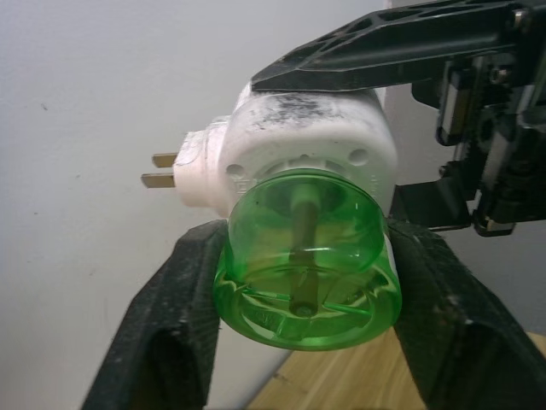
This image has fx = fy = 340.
Question: Tell me the distance from the viewpoint to the green bottle at pixel (x=306, y=260). In cm, please. Answer in JSON.
Answer: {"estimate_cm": 6.9}

Question: What is the distance between the camera and the spot at (x=101, y=210), in cm? Answer in JSON.
Answer: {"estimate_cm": 21.4}

Question: Is the spot at (x=220, y=312) at a shallower depth than the spot at (x=49, y=175)? Answer in JSON.
Answer: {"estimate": true}

Question: Of the two, the spot at (x=316, y=184) and the spot at (x=489, y=166), which is closest to the camera? Answer in JSON.
Answer: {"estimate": "spot at (x=316, y=184)"}

Question: Measure how far the green bottle at pixel (x=306, y=260) and the spot at (x=101, y=210) are from each other. In cm, please. Answer in JSON.
Answer: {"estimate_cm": 18.7}

Question: Let me check the distance from the spot at (x=316, y=184) to the spot at (x=220, y=312). In cm, please. Answer in JSON.
Answer: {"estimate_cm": 3.7}

Question: Could you estimate how far the spot at (x=306, y=293) is from the camera, in cm? Answer in JSON.
Answer: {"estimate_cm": 7.4}

